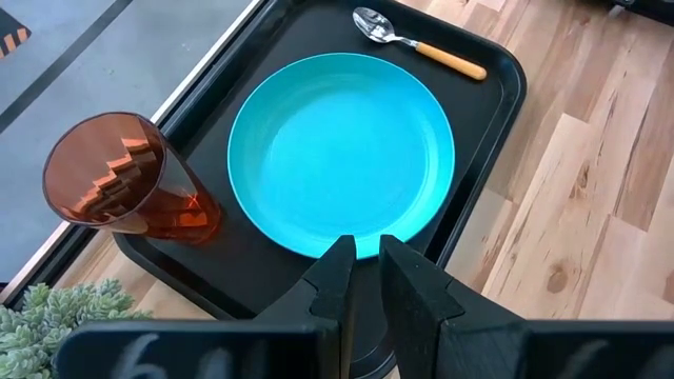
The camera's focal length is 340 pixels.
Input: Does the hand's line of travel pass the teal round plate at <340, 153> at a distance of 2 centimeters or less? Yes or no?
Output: No.
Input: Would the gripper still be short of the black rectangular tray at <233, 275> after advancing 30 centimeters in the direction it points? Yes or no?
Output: No.
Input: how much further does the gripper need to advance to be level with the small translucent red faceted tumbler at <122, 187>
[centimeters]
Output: Approx. 19 centimeters.
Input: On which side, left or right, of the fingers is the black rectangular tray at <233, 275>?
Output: Left.
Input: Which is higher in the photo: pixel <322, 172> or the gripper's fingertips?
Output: Pixel <322, 172> is higher in the photo.
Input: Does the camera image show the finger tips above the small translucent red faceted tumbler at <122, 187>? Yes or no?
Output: No.
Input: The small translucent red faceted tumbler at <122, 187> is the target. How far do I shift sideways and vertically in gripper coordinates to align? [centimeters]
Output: 20 centimeters left and 4 centimeters down.
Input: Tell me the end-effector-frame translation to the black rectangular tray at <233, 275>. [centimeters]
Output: 13 centimeters left, 16 centimeters down and 22 centimeters forward.
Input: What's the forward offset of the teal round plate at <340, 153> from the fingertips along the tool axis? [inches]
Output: Approx. 12 inches.
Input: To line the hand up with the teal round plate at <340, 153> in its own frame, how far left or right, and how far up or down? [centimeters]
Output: 1 centimeter left and 4 centimeters down.
